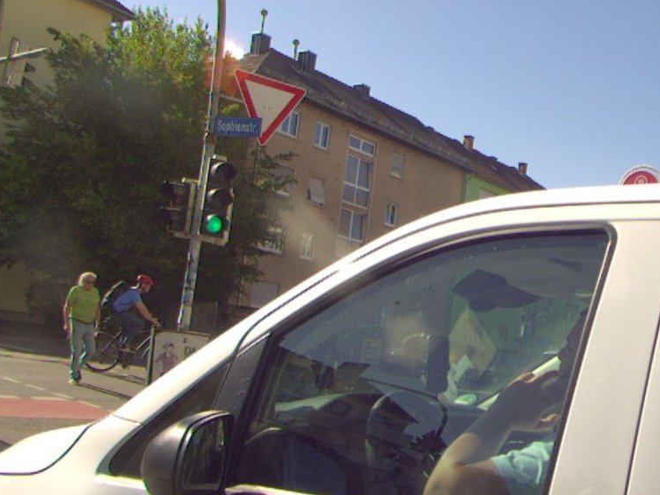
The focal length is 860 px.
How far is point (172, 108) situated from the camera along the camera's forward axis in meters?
28.9

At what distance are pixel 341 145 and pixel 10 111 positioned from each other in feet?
64.1

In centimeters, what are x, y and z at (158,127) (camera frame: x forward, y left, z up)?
(3156, 546, 375)

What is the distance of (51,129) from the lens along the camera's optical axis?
30.0 metres

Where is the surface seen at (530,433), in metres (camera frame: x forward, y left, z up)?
(3.08, -0.74, -0.66)

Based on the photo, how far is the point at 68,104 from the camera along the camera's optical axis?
29.2 metres

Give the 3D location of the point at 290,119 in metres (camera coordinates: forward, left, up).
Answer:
(10.52, 0.38, 1.39)

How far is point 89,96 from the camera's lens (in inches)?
1145

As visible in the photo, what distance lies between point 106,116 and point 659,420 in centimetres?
2844

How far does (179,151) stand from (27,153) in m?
4.86

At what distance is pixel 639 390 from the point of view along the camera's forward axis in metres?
1.35

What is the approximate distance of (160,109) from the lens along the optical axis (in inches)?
1195

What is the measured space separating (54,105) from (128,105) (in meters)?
2.14

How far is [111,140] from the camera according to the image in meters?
29.0

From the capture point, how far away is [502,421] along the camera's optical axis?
3.00 metres

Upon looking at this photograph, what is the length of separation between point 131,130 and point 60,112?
10.7 ft

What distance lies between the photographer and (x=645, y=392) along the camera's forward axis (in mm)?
1354
